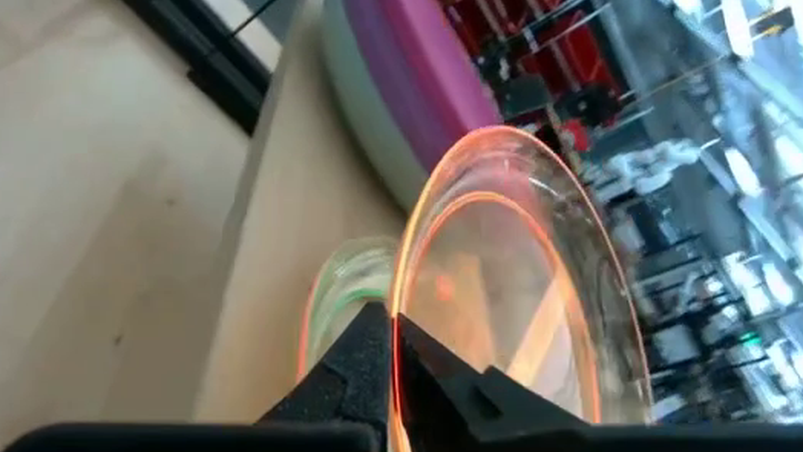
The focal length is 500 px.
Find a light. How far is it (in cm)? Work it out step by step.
Pixel: (742, 172)
Opposite edges: (730, 147), (754, 195)
Apparent span = √((754 - 730)² + (195 - 147)²) = 54 px
Real span ≈ 42.9 cm
Depth = focal length · real span / apparent span = 500 · 42.9 / 54 = 397.2 cm
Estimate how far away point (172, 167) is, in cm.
35.3
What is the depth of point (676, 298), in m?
4.242
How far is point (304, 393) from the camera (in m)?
0.066
